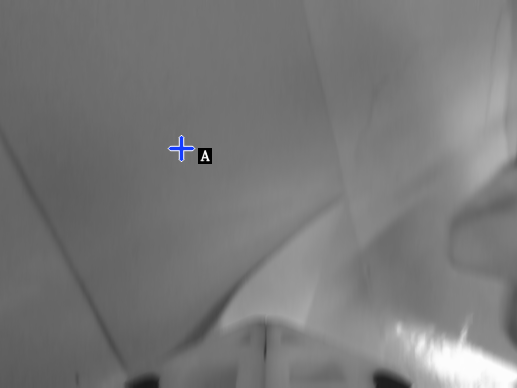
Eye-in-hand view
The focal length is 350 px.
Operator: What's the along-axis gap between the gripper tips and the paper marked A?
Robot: 2.9 cm
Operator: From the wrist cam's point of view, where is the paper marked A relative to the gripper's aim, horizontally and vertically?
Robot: left 2.5 cm, then up 4.4 cm
